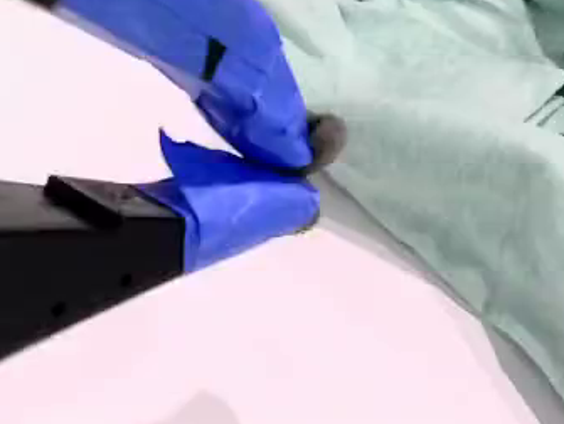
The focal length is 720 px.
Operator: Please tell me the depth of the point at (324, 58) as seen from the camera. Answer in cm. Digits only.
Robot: 21.2
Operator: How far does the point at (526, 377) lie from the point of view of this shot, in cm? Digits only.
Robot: 14.6
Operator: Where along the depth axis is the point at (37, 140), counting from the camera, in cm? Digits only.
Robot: 22.5
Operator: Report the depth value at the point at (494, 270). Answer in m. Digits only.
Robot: 0.157
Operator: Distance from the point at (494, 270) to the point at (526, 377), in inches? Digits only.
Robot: 1.0
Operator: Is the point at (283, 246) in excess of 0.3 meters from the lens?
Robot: No
